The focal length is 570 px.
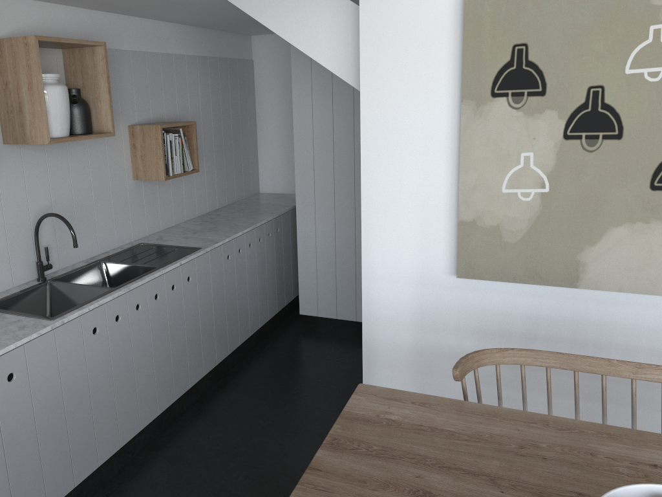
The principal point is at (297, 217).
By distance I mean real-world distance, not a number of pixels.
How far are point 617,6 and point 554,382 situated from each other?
1602mm

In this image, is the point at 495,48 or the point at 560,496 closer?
the point at 560,496

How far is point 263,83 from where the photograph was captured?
5.08 metres

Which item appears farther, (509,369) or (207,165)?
(207,165)

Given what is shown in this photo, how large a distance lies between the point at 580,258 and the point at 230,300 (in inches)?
84.5

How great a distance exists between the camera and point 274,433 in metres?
3.08

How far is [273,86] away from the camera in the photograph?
5.05 m

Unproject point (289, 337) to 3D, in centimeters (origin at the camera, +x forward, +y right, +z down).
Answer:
(428, -6, 89)

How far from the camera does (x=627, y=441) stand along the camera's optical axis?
4.79 ft

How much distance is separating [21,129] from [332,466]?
2151 mm

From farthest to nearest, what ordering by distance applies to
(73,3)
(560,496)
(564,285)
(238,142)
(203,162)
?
(238,142) → (203,162) → (73,3) → (564,285) → (560,496)

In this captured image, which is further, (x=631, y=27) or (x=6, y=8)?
(x=6, y=8)

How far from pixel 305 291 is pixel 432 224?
1878 millimetres

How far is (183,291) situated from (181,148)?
100 centimetres

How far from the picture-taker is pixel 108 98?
3.00 m

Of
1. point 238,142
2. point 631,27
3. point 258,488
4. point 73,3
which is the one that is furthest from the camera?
point 238,142

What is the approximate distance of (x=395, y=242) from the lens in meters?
2.75

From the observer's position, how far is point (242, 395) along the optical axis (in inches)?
137

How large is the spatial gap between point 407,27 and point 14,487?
2479 mm

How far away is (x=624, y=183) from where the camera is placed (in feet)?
7.43

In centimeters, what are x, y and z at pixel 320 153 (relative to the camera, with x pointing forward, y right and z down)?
(408, 16, -46)

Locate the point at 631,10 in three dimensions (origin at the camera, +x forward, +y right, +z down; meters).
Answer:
(2.14, 1.25, -0.77)

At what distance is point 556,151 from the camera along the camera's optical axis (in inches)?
92.0
